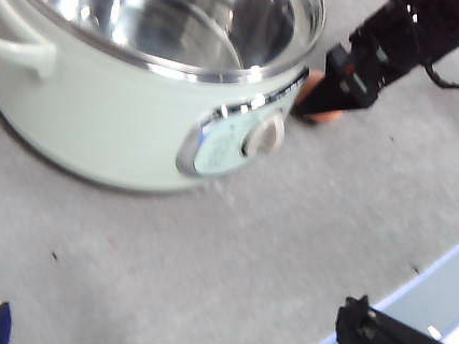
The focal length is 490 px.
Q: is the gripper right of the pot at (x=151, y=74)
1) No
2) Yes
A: 2)
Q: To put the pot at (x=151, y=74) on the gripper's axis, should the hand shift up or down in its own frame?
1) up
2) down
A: 1)
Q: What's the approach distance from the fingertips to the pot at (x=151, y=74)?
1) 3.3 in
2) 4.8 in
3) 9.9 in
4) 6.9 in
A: 4)
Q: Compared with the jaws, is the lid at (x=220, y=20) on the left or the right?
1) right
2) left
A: 1)
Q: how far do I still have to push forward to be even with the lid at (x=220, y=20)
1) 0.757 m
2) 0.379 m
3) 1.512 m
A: 2)
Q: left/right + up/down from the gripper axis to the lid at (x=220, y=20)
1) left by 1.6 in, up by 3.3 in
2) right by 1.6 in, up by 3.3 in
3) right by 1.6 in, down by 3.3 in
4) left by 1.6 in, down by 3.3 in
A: 2)
